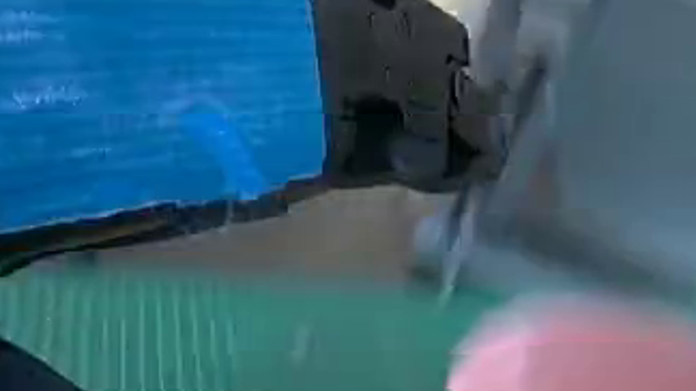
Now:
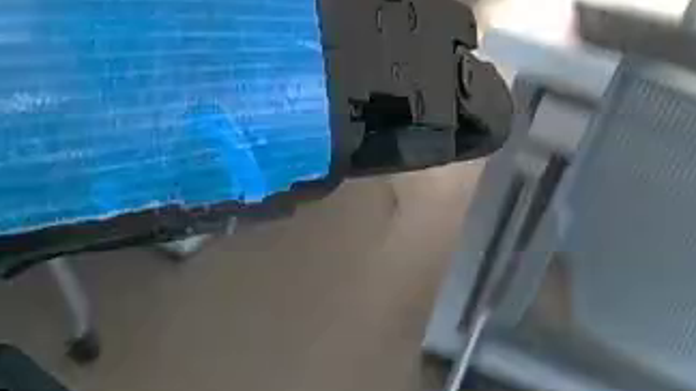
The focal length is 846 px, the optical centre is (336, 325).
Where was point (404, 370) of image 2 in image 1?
[395, 272]
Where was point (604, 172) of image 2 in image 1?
[592, 63]
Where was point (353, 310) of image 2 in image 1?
[342, 217]
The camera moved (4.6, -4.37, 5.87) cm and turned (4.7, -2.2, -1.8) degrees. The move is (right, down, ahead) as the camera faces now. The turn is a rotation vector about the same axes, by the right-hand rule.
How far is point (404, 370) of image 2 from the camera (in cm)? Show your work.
In image 1: (395, 272)
Lens distortion: small
Without the rotation = (395, 272) rotated by (-4.7, 2.2, 1.8) degrees = (428, 344)
Shift in y = 344 - 370 = -26 px
Pixels from centre = 344 - 325 = 19 px
Depth = (focal length * move down - pixels from centre * move ahead) / shift = (846 * (-4.37) - 19 * 5.87) / (-26) = (-3697.02 - 111.53) / (-26) = -3808.55 / (-26) = 146.5 cm
